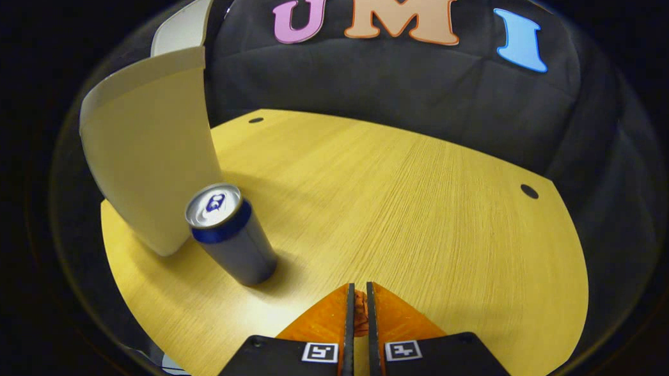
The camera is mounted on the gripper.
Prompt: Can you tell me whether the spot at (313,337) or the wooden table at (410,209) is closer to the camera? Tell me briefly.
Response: The spot at (313,337) sits closer.

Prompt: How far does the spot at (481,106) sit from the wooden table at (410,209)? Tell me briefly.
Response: About 17.4 inches.

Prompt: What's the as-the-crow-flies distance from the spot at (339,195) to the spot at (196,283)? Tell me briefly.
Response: Close to 9.4 inches.

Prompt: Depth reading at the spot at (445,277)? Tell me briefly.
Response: Roughly 7.2 inches.

